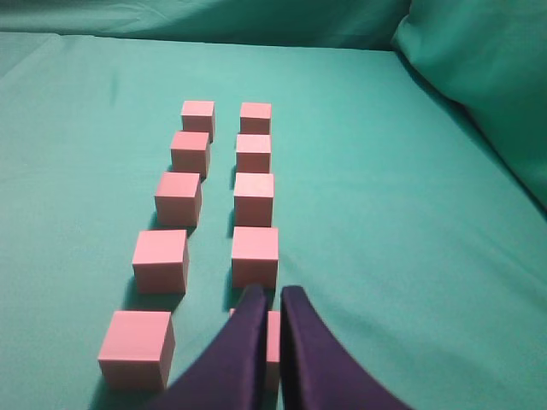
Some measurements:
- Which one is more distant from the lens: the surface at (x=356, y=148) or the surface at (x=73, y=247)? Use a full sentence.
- Seen from the camera, of the surface at (x=356, y=148) and the surface at (x=73, y=247) the further one is the surface at (x=356, y=148).
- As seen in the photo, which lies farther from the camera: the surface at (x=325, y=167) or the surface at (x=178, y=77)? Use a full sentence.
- Given the surface at (x=325, y=167) and the surface at (x=178, y=77), the farther one from the lens is the surface at (x=178, y=77).
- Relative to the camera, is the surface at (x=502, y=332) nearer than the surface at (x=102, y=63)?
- yep
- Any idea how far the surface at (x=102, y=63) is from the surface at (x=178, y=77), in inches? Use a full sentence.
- Measured point to point, the surface at (x=102, y=63) and the surface at (x=178, y=77) are 4.4 inches apart.
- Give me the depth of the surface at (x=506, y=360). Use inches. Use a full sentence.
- The image puts the surface at (x=506, y=360) at a depth of 9.5 inches.
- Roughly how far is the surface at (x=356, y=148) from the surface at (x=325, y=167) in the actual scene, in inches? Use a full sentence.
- As the crow flies, the surface at (x=356, y=148) to the surface at (x=325, y=167) is 2.1 inches.
